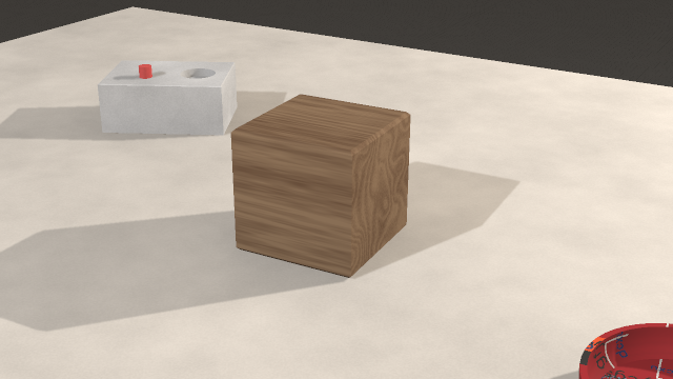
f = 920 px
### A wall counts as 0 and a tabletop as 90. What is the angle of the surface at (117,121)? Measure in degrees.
0 degrees

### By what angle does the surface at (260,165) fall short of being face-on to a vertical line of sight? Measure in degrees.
90 degrees

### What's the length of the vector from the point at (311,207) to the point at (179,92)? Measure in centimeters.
17.5 cm

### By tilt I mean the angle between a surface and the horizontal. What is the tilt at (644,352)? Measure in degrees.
57 degrees

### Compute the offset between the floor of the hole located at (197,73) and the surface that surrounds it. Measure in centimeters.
0.5 cm

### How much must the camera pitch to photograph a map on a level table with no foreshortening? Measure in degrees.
66 degrees

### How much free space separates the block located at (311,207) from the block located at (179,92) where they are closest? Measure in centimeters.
10.2 cm

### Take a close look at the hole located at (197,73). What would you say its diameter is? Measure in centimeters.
2.0 cm

